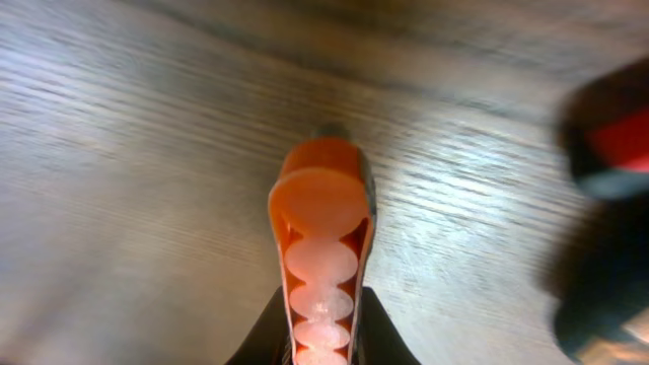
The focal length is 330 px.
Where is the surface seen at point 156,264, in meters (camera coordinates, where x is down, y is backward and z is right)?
(0.033, -0.128, -0.065)

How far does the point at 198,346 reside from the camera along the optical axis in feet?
0.570

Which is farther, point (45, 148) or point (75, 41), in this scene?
point (45, 148)

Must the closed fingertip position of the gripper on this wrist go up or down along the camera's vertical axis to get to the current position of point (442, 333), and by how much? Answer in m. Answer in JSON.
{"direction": "down", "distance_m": 0.024}

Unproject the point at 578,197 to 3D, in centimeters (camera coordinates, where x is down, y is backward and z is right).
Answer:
(0.4, -7.9, 6.2)

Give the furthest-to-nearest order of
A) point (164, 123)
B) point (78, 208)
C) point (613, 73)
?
1. point (78, 208)
2. point (164, 123)
3. point (613, 73)

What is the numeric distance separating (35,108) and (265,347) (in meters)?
0.089

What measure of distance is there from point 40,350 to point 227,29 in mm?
270

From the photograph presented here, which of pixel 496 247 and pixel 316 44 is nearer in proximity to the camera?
pixel 316 44

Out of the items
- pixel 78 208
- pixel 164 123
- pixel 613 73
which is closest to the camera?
pixel 613 73

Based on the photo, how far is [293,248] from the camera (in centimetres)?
5.9

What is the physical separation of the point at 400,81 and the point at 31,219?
142 mm

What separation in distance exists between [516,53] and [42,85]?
111 millimetres

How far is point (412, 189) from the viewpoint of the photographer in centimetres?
8.5

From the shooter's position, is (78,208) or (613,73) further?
(78,208)

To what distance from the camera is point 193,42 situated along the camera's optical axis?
7.1 centimetres

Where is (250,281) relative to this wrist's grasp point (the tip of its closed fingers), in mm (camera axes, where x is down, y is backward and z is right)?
(3, -31, -27)

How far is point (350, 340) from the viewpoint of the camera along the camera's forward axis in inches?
2.88

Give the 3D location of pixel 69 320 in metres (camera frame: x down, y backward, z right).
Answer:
(0.077, -0.180, -0.139)

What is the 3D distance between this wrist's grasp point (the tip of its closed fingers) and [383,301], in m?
0.035

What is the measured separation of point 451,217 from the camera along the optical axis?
0.293 feet

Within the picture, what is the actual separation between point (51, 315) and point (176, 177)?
0.506 feet

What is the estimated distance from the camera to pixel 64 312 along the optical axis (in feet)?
0.573

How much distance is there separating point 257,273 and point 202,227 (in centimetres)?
2.7

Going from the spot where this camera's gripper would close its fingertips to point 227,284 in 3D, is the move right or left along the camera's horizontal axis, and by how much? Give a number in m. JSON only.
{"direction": "left", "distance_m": 0.037}

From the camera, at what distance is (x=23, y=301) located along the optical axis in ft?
0.569

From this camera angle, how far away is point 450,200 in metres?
0.086
